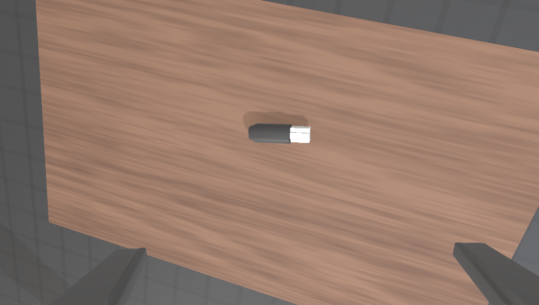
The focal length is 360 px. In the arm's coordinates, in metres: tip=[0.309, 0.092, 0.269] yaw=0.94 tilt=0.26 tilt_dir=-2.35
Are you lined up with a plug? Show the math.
Plug: pixel (279, 133)
Spot straight below the gripper: (339, 118)
Error right in the picture: about -0.045 m
Error up in the picture: about -0.011 m
Picture right, in the arm's axes = (cos(yaw), sin(yaw)) = (cos(0.94), sin(0.94)) = (0.590, 0.808)
Picture up, in the arm's axes = (-sin(yaw), cos(yaw)) = (-0.808, 0.590)
Move = error right * picture right + error up * picture up = -0.045 * (0.590, 0.808) + (-0.011) * (-0.808, 0.590) = (-0.018, -0.043) m
Target = tip + move = (0.309, 0.092) + (-0.018, -0.043) = (0.291, 0.049) m
Distance to move = sqrt((-0.018)^2 + (-0.043)^2) = 0.047 m
Lined up (within 0.02 m)? 0.047 >= 0.02, so no
